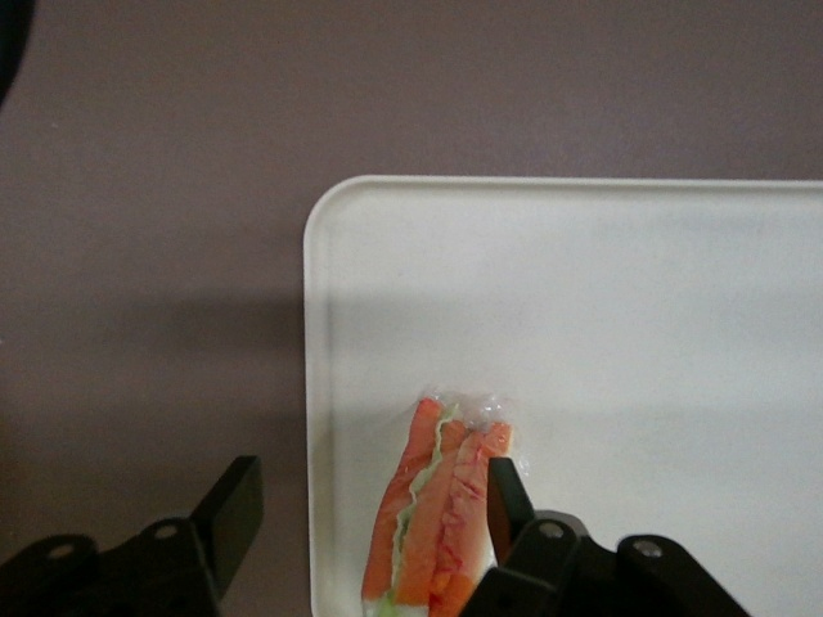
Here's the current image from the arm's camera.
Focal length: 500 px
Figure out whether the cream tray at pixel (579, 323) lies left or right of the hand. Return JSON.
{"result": "right"}
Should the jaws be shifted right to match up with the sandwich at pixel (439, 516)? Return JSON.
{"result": true}
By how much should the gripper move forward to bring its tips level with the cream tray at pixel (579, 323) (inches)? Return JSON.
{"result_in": 4.0}
